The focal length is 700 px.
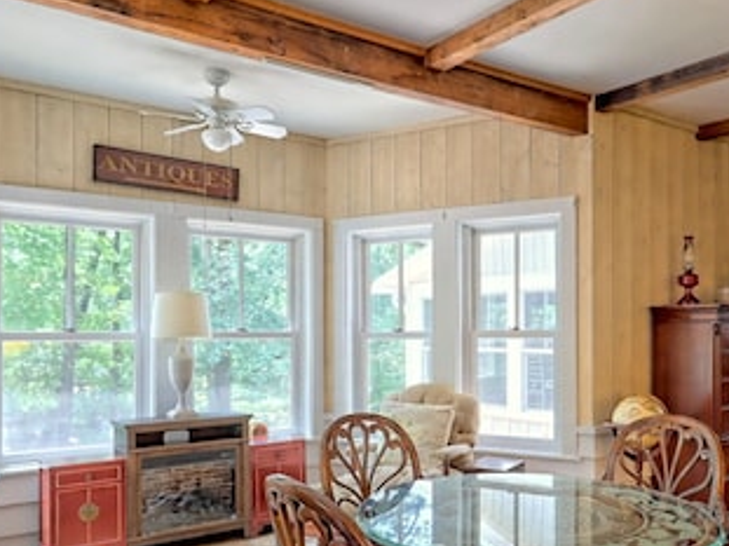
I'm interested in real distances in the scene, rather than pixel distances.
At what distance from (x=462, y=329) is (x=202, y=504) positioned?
206 centimetres

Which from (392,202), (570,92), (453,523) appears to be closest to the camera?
(453,523)

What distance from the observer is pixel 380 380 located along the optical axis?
527 centimetres

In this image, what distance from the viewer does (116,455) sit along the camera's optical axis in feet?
14.0

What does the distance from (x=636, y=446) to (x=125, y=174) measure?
3550 mm

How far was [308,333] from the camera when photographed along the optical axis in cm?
535

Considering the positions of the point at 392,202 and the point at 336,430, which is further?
the point at 392,202

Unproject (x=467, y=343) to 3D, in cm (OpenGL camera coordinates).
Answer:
(73, -50, -482)

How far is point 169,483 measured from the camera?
432cm

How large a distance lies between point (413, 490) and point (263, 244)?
3.07 meters

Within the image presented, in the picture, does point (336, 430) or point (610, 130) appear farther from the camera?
point (610, 130)

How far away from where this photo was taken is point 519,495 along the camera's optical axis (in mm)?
2520

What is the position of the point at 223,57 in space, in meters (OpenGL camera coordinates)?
(-0.74, 1.14, -3.95)

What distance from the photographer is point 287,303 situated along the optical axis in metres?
5.41

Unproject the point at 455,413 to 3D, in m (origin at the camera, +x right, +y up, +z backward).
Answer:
(0.58, -0.89, -4.30)

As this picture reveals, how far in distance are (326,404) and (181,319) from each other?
4.95 ft

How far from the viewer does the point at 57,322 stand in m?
4.57

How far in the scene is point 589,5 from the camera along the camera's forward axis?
3.21 metres

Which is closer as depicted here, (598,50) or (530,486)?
(530,486)

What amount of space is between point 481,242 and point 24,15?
2.92 meters

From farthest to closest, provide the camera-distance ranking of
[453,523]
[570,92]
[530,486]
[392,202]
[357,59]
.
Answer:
[392,202]
[570,92]
[357,59]
[530,486]
[453,523]

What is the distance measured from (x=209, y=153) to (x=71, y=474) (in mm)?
2262

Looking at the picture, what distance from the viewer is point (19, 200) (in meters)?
4.37
